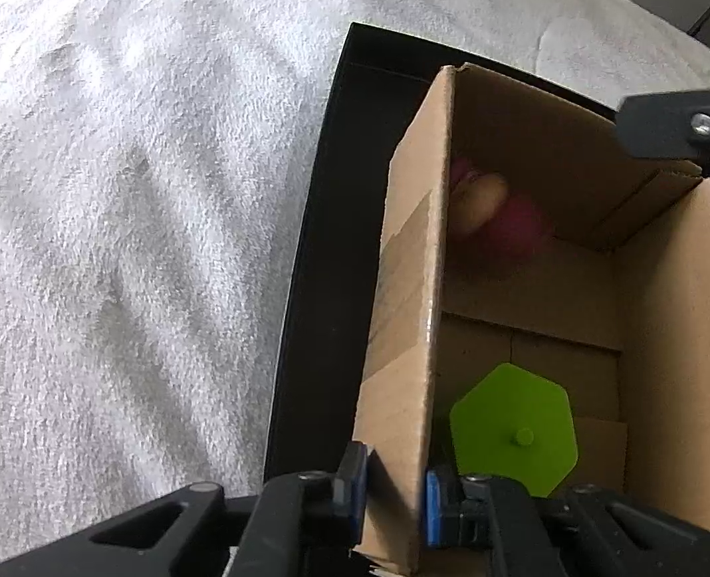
Query: Camera distance of the surface at column 554, row 171, in millimetres?
Result: 238 millimeters.
Query: What's the distance from my viewpoint to the surface at column 12, row 80, in millimetres?
Result: 285 millimeters.
Query: From the camera, how far is the surface at column 449, row 3, in millimetres?
Result: 424 millimeters.
Query: Can you see whether the surface at column 392, row 52 or the surface at column 116, row 369 is farther from the camera?
Result: The surface at column 392, row 52.
Query: Which is more close to camera, the surface at column 563, row 300 or the surface at column 208, row 56?
Result: The surface at column 563, row 300.
Query: Compute the norm of the vector from the surface at column 563, row 300 to the surface at column 449, row 3. (in millimetres)
Result: 332 millimeters.
